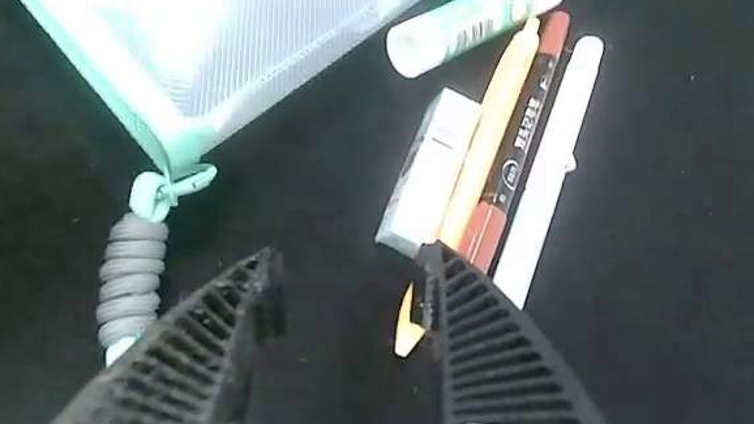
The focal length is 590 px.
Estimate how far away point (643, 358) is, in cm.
20.9
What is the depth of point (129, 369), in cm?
9.1
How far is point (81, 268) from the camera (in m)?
0.171
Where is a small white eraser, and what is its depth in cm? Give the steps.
Position in the image: (428, 171)
Opposite edges: (398, 251), (463, 95)
Span in the image = √((463 − 398)² + (251 − 95)²) = 169 px
True span ≈ 5.9 cm
Distance from the camera = focal length × true span ÷ span in the image = 590 × 5.9 ÷ 169 = 20.6 cm
